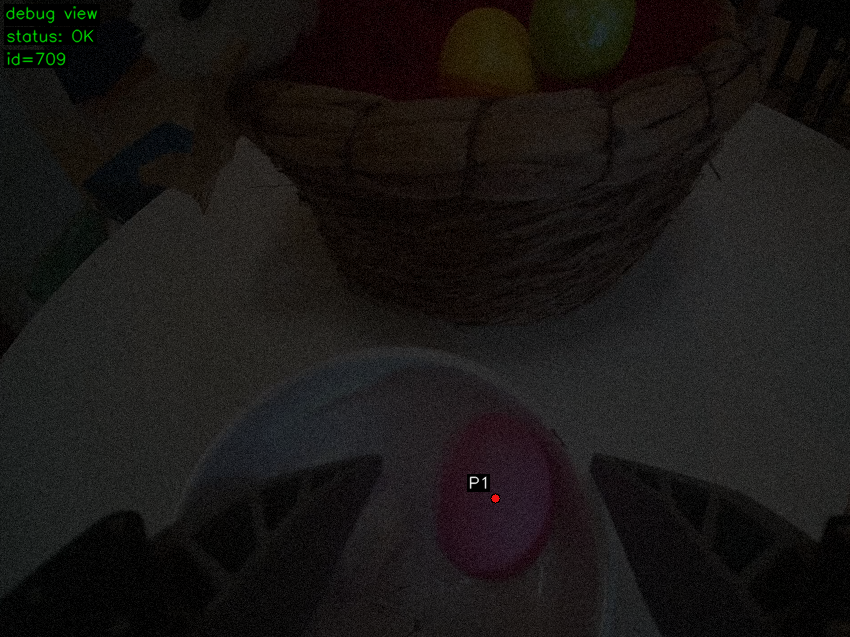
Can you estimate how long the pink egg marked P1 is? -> 51mm, roughly.
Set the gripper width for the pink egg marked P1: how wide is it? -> My estimate is 36mm.
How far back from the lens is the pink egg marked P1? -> The pink egg marked P1 sits about 129mm away.
